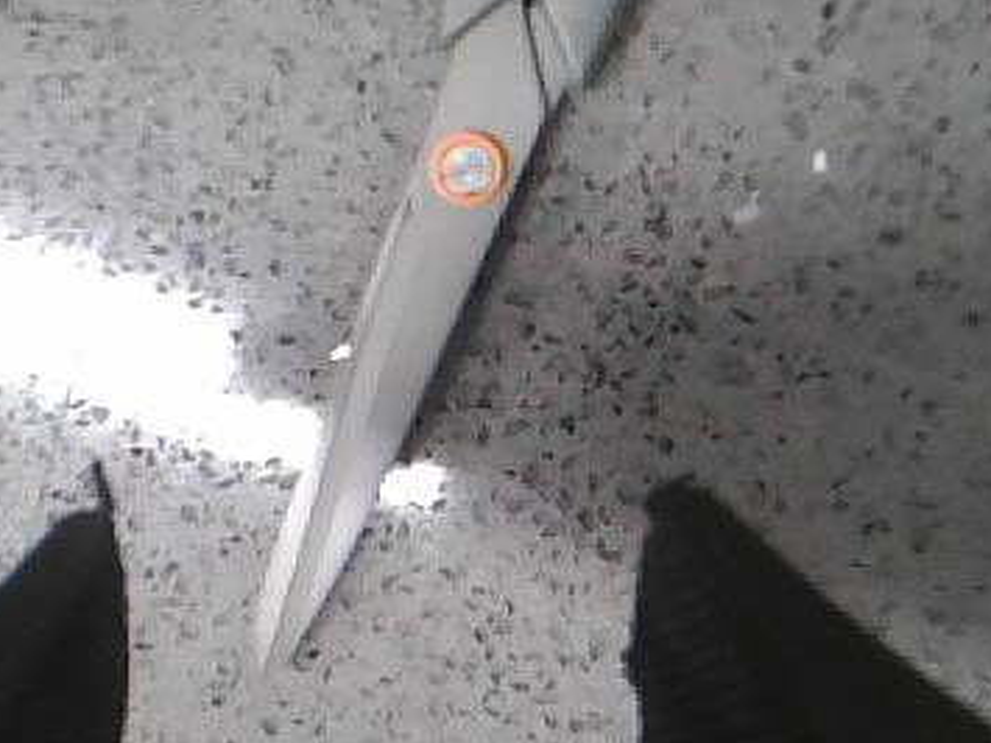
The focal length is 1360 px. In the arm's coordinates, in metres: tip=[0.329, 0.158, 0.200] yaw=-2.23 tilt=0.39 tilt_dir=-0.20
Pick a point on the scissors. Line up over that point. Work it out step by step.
Scissors: pixel (464, 149)
Where the gripper would land: (496, 431)
Error right in the image ≈ -0.002 m
Error up in the image ≈ 0.042 m
Image right, in the arm's axes = (cos(yaw), sin(yaw)) = (cos(-2.23), sin(-2.23)) = (-0.612, -0.790)
Image up, in the arm's axes = (-sin(yaw), cos(yaw)) = (0.790, -0.612)
Move = error right × image right + error up × image up = -0.002 × (-0.612, -0.790) + 0.042 × (0.790, -0.612) = (0.034, -0.024) m
Target = tip + move = (0.329, 0.158) + (0.034, -0.024) = (0.363, 0.134) m
Length of the move = √(0.034² + (-0.024)²) = 0.042 m
Lined up already (within 0.02 m)? 0.042 ≥ 0.02, so no
